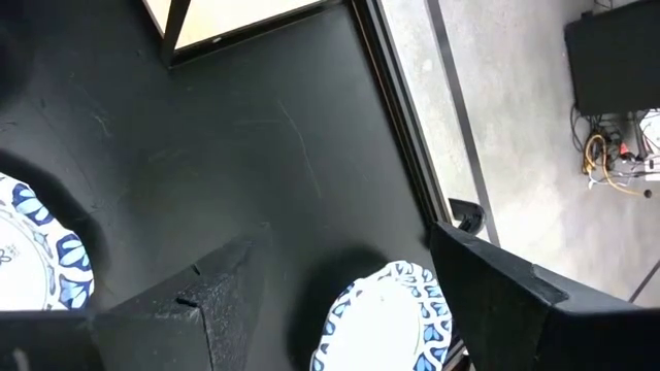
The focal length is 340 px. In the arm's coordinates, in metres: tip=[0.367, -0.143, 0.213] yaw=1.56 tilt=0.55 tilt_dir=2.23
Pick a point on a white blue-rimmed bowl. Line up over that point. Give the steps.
White blue-rimmed bowl: pixel (46, 277)
Going straight down, the gripper lands at: (235, 197)
Gap right in the picture ≈ -0.136 m
Gap up in the picture ≈ -0.053 m
Picture right, in the arm's axes = (cos(yaw), sin(yaw)) = (cos(1.56), sin(1.56)) = (0.011, 1.000)
Picture up, in the arm's axes = (-sin(yaw), cos(yaw)) = (-1.000, 0.011)
Move = gap right · picture right + gap up · picture up = -0.136 · (0.011, 1.000) + (-0.053) · (-1.000, 0.011) = (0.052, -0.137) m
Target = tip + move = (0.367, -0.143) + (0.052, -0.137) = (0.419, -0.280) m
Length of the move = √(0.052² + (-0.137)²) = 0.147 m
Lined up already (within 0.02 m)? 0.147 ≥ 0.02, so no
